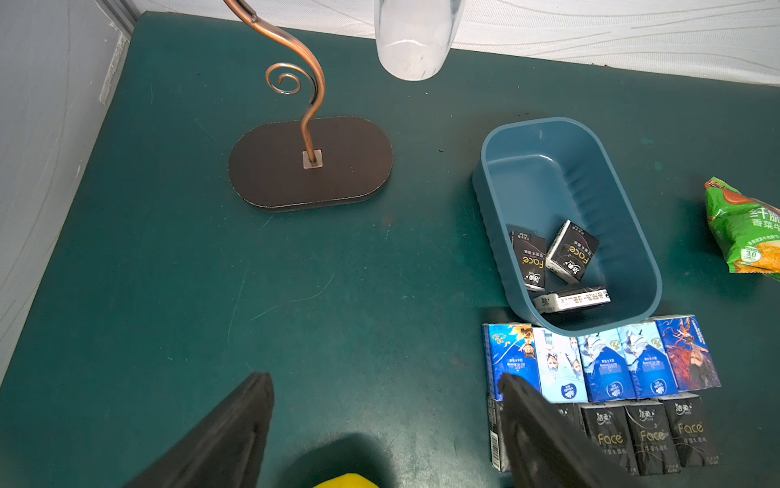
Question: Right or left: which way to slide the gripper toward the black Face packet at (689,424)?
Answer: Right

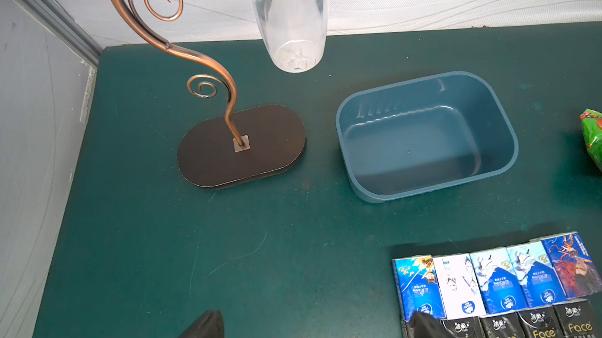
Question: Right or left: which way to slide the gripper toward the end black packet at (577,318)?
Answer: Right

